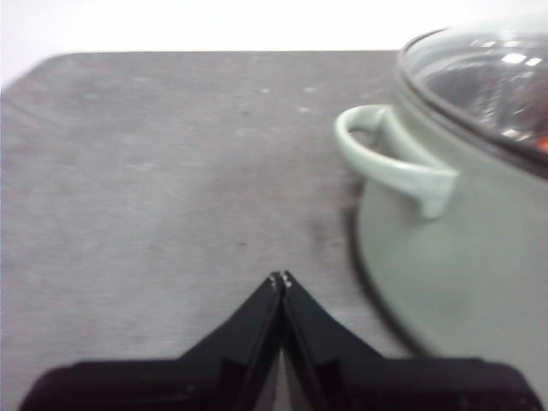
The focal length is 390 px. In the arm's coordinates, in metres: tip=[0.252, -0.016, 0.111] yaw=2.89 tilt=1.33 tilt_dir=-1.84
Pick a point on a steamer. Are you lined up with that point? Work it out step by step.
Steamer: at (462, 256)
Where the gripper would land, going straight down: below the image
Error right in the image ≈ 0.082 m
Error up in the image ≈ 0.038 m
Image right, in the arm's axes = (cos(yaw), sin(yaw)) = (cos(2.89), sin(2.89)) = (-0.969, 0.249)
Image up, in the arm's axes = (-sin(yaw), cos(yaw)) = (-0.249, -0.969)
Move = error right × image right + error up × image up = 0.082 × (-0.969, 0.249) + 0.038 × (-0.249, -0.969) = (-0.089, -0.016) m
Target = tip + move = (0.252, -0.016) + (-0.089, -0.016) = (0.163, -0.032) m
Distance to move = √((-0.089)² + (-0.016)²) = 0.090 m
Lined up (within 0.02 m)? 0.090 ≥ 0.02, so no
